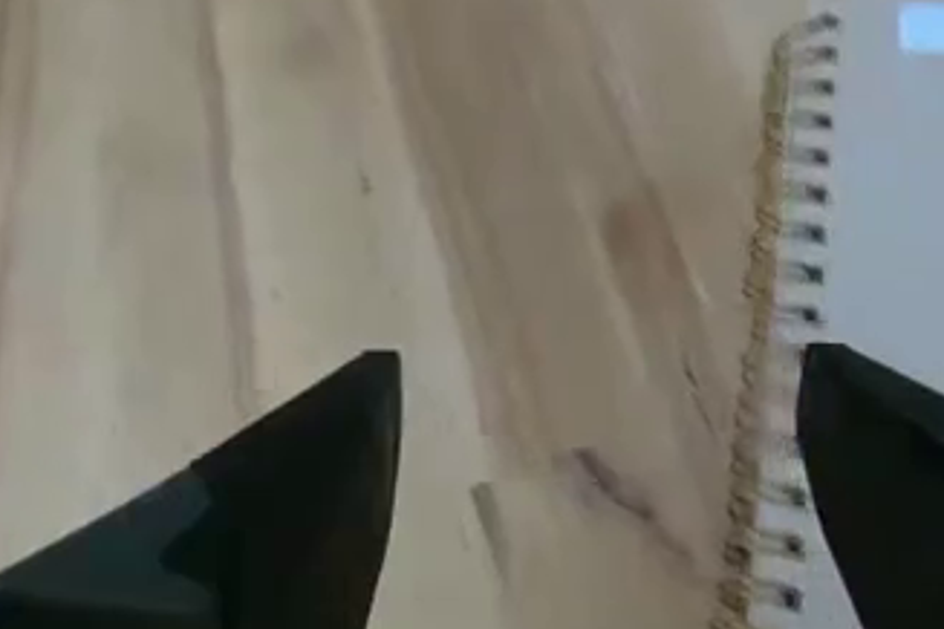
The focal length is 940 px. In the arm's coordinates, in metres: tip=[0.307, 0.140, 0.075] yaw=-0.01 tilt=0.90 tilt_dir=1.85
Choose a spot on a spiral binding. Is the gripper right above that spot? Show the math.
Spiral binding: pixel (757, 601)
Where the gripper would land: (712, 512)
Offset right in the image ≈ 0.006 m
Offset up in the image ≈ -0.016 m
Image right, in the arm's axes = (cos(yaw), sin(yaw)) = (cos(-0.01), sin(-0.01)) = (1.000, -0.010)
Image up, in the arm's axes = (-sin(yaw), cos(yaw)) = (0.010, 1.000)
Move = offset right × image right + offset up × image up = 0.006 × (1.000, -0.010) + (-0.016) × (0.010, 1.000) = (0.006, -0.016) m
Goal = tip + move = (0.307, 0.140) + (0.006, -0.016) = (0.313, 0.124) m
Distance to move = √(0.006² + (-0.016)²) = 0.017 m
Lined up (within 0.02 m)? 0.017 < 0.02, so yes
